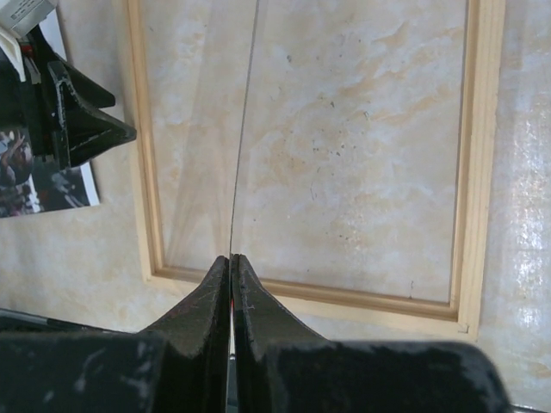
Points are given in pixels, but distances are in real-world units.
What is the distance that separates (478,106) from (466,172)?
49mm

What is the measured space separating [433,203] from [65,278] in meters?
0.484

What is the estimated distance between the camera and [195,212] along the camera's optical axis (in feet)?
1.315

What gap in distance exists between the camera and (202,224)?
1.313 feet

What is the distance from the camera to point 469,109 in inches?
11.40

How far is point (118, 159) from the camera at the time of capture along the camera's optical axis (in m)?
0.427

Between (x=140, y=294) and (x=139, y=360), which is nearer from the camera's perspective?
(x=139, y=360)

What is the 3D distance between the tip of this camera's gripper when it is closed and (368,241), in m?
0.214

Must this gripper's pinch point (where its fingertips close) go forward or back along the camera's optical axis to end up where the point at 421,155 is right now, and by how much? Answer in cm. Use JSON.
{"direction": "forward", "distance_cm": 16.0}

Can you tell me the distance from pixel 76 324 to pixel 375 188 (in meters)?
0.466

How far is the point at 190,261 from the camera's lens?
416 millimetres

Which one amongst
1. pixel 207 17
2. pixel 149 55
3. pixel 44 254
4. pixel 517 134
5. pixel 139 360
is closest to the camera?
pixel 139 360

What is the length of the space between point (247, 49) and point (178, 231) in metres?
0.206

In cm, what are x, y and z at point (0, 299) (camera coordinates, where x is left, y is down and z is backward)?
(46.9, 16.0, -58.9)

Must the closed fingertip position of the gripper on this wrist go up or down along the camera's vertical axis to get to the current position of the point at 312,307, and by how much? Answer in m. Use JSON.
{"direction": "down", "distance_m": 0.076}

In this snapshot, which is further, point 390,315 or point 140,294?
point 140,294

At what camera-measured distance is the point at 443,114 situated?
0.296 meters

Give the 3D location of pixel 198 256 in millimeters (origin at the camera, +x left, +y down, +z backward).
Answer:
(87, 56, -411)

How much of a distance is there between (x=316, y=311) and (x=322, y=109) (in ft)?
0.624

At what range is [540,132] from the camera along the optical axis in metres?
0.277

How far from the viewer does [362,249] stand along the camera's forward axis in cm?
34.1

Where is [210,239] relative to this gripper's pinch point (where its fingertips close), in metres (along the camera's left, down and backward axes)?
(0.054, 0.015, -0.252)

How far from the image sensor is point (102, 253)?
47.0 centimetres

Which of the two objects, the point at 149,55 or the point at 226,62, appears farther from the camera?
the point at 149,55

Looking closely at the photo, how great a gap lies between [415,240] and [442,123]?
97mm

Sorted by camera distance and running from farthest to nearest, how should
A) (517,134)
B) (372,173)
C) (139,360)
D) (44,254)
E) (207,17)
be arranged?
1. (44,254)
2. (207,17)
3. (372,173)
4. (517,134)
5. (139,360)

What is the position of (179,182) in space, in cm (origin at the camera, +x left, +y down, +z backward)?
(10.6, -2.6, -40.1)
